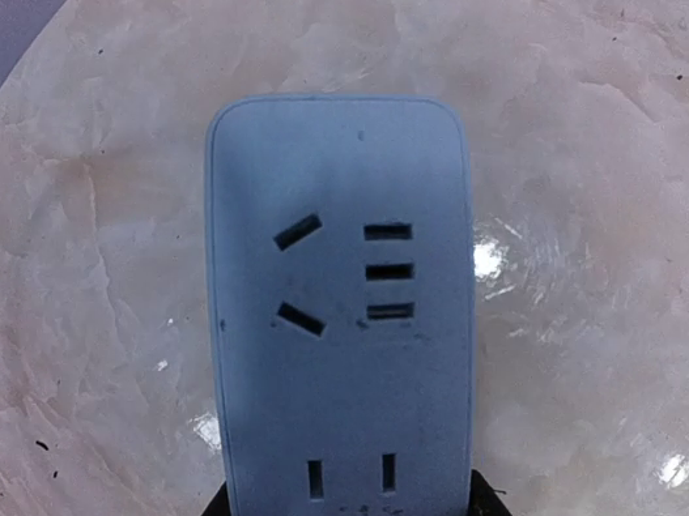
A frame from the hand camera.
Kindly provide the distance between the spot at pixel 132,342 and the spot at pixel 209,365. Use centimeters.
Around 3.1 centimeters, point to point.

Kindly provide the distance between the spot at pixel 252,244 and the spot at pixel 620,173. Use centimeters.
Around 10.5 centimeters, point to point.

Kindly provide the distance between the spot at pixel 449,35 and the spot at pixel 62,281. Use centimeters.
Around 16.0 centimeters, point to point.

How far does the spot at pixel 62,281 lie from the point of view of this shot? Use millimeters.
Somewhere near 152 millimeters.

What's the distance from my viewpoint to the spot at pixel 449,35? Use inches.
Estimated at 5.0 inches.

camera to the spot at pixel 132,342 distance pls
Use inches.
Looks like 5.7 inches.

